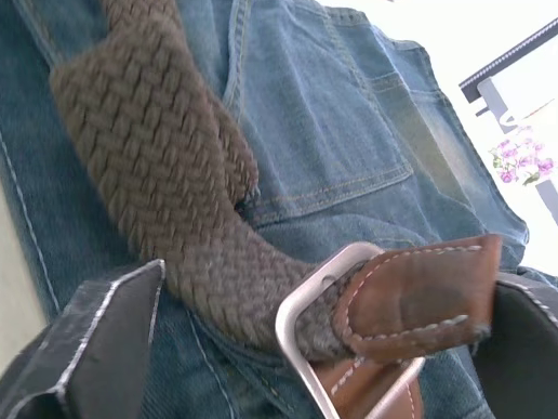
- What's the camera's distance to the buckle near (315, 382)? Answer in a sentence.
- The camera is separated from the buckle near (315, 382) by 3.7 inches.
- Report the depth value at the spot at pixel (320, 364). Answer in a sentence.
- The spot at pixel (320, 364) is at a depth of 3.7 inches.
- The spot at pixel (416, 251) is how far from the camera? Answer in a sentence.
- From the viewpoint of this photo, the spot at pixel (416, 251) is 3.4 inches away.
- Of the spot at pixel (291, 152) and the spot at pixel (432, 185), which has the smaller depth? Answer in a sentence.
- Looking at the spot at pixel (291, 152) and the spot at pixel (432, 185), the camera sits closer to the spot at pixel (291, 152).
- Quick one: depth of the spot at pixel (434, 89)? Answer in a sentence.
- In this image, the depth of the spot at pixel (434, 89) is roughly 18.2 inches.
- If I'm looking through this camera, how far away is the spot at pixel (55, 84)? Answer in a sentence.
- The camera's distance to the spot at pixel (55, 84) comes out to 4.6 inches.
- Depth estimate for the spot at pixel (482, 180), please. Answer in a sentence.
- The spot at pixel (482, 180) lies at roughly 17.1 inches from the camera.
